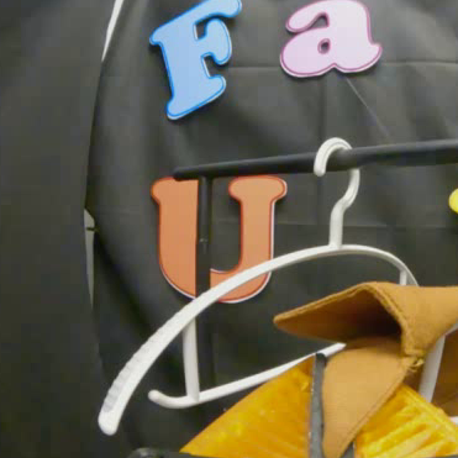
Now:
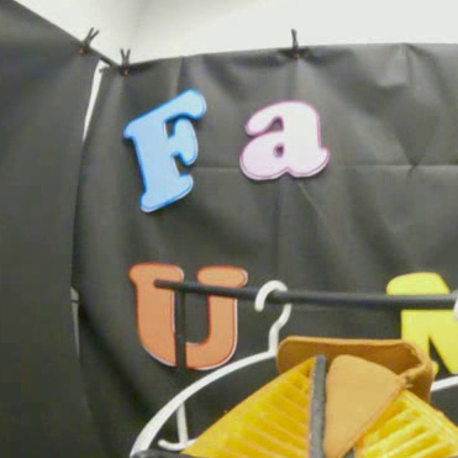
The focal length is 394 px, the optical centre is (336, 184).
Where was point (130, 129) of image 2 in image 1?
[156, 35]
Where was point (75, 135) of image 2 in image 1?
[96, 46]
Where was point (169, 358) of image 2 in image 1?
[191, 290]
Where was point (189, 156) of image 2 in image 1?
[222, 56]
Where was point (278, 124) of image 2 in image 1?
[323, 20]
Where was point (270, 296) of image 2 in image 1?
[333, 158]
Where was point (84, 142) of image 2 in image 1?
[106, 53]
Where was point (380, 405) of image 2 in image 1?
on the gripper
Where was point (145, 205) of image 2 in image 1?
[171, 112]
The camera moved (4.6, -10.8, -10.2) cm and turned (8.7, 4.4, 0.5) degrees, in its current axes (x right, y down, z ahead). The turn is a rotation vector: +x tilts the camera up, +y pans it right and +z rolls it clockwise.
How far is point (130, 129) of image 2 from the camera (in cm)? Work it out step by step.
Same point in image 1: (156, 35)
Lens distortion: too large to triangulate
Depth: about 92.1 cm
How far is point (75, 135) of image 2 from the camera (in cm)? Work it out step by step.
Same point in image 1: (96, 46)
Lens distortion: too large to triangulate
Depth: about 86.8 cm
